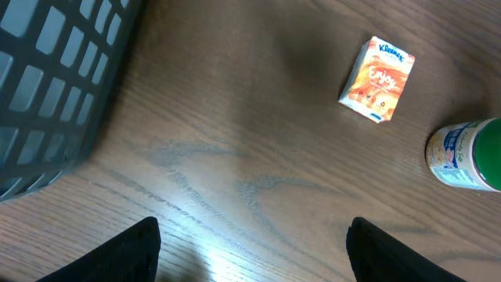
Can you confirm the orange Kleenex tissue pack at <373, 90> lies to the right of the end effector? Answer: Yes.
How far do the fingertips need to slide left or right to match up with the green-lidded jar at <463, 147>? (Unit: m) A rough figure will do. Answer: 0.19 m right.
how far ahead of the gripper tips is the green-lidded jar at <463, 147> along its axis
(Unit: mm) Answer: 133 mm.
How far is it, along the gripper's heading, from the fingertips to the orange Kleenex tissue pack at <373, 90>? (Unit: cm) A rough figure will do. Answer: 18 cm.
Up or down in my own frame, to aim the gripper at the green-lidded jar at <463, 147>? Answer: Down.
